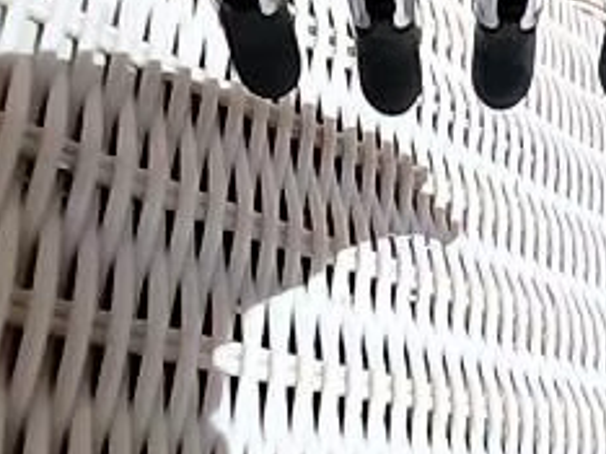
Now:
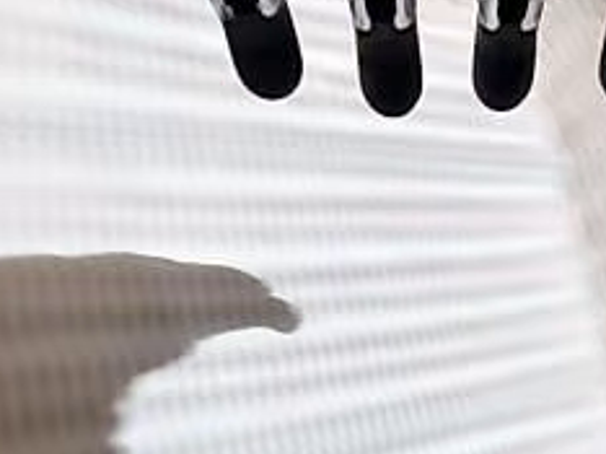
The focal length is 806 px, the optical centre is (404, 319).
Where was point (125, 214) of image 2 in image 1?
out of view
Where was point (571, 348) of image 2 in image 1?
out of view
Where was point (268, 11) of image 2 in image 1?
on the gripper
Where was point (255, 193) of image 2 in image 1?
out of view
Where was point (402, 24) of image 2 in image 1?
on the gripper
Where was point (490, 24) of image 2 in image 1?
on the gripper
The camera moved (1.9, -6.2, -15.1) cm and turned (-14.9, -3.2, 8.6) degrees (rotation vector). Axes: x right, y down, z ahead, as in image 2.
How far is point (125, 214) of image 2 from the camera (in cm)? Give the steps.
Same point in image 1: out of view, so can't triangulate
Estimated depth ≈ 26.7 cm
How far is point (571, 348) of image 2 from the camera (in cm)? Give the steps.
Same point in image 1: out of view, so can't triangulate
Estimated depth ≈ 37.6 cm
